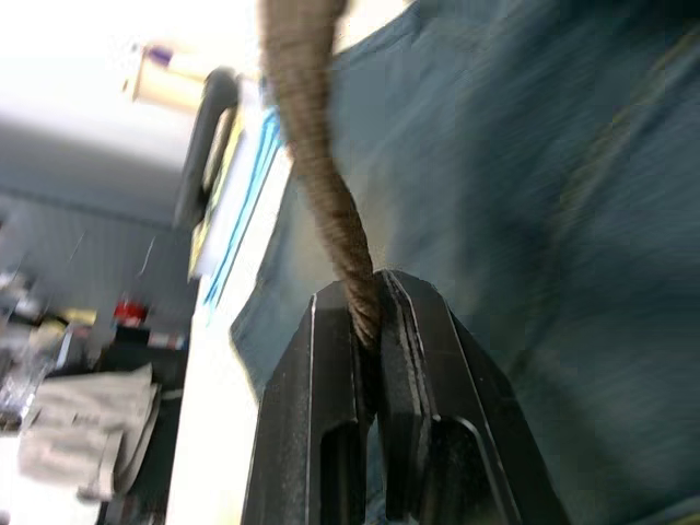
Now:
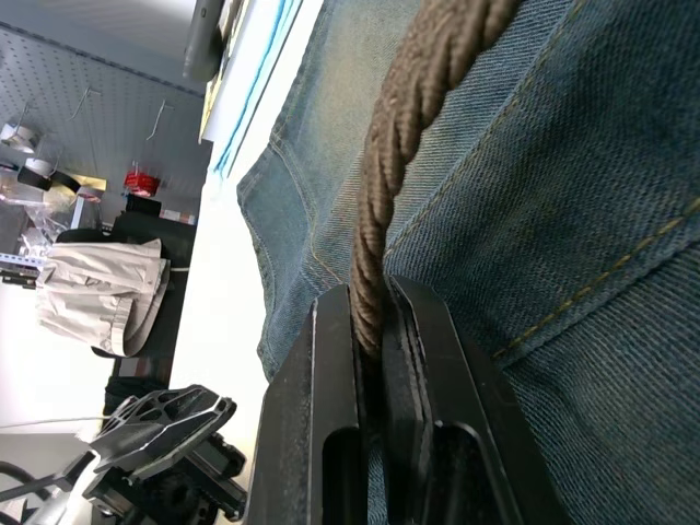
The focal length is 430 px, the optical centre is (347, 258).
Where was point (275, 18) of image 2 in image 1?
[250, 178]
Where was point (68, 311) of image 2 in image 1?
[53, 454]
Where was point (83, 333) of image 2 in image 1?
[69, 475]
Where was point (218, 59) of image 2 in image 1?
[203, 208]
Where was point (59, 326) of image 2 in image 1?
[44, 471]
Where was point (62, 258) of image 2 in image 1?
[50, 398]
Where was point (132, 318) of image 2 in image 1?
[122, 454]
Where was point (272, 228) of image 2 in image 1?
[262, 358]
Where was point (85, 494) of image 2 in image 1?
out of view
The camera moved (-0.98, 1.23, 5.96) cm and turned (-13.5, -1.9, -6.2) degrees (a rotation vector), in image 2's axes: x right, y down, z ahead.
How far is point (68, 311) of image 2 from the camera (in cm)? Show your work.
In image 1: (53, 454)
Lens distortion: small
Without the rotation = (53, 454) rotated by (13.5, 1.9, 6.2) degrees = (79, 311)
Parallax in x = 79 - 68 = 11 px
Pixels from centre = 79 - 347 = -268 px
Depth = (focal length · move right - pixels from centre · move ahead) / parallax = (430 · (-0.98) - (-268) · 5.96) / 11 = (-421.4 - (-1597.28)) / 11 = 1175.88 / 11 = 106.9 cm
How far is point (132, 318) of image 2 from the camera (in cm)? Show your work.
In image 1: (122, 454)
Lens distortion: small
Without the rotation = (122, 454) rotated by (13.5, 1.9, 6.2) degrees = (141, 318)
Parallax in x = 141 - 132 = 9 px, too small to triangulate
Depth ≈ 112.1 cm
